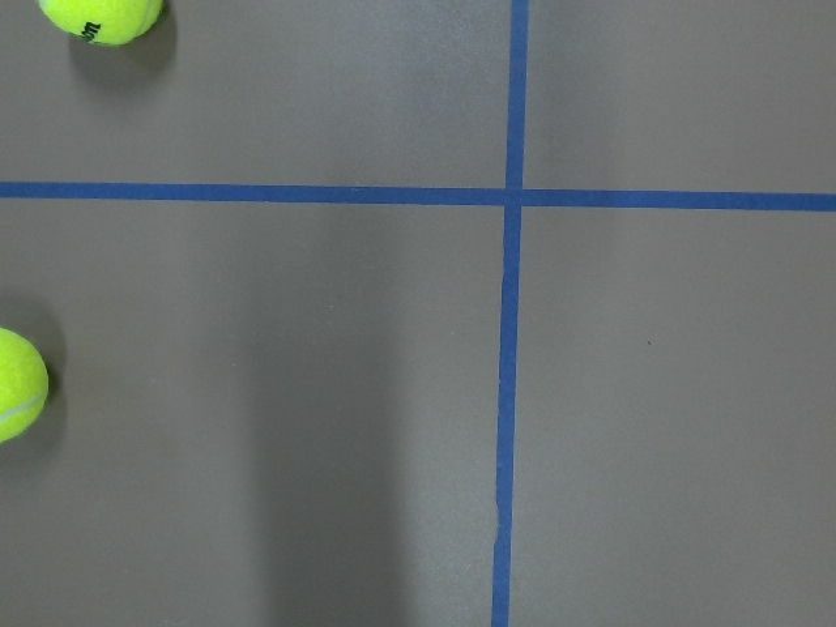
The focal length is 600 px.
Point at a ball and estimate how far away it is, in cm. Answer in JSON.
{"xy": [24, 379], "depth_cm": 33.5}
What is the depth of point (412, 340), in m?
0.362
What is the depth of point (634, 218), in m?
0.353
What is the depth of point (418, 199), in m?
0.360
